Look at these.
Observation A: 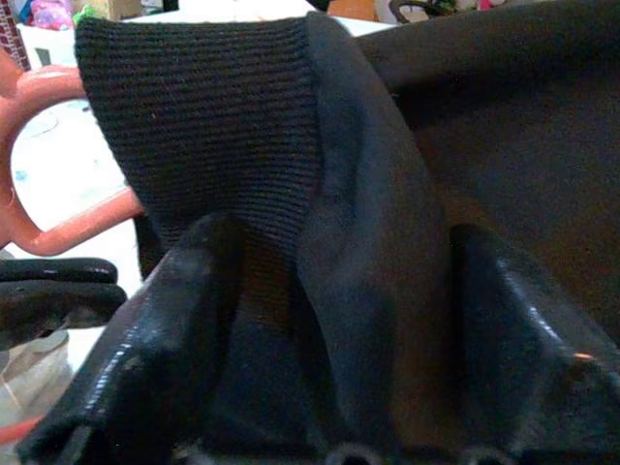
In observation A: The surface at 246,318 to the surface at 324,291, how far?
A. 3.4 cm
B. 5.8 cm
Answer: A
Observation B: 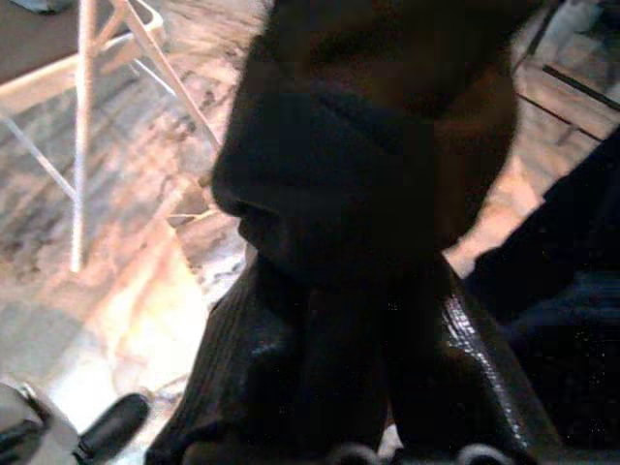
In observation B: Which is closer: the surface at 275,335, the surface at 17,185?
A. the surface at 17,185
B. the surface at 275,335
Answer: B
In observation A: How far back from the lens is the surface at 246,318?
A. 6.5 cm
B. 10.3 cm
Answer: B
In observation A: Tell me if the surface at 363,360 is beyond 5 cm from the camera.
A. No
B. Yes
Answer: B
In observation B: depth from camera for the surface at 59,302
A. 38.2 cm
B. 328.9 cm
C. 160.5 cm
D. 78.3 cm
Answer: D
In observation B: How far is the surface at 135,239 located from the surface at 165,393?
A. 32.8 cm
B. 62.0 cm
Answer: A
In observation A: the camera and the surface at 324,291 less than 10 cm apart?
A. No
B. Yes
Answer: B
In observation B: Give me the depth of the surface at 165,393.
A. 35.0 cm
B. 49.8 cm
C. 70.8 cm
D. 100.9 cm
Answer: C
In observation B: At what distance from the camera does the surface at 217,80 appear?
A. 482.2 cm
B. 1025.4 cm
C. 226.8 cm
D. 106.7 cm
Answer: D
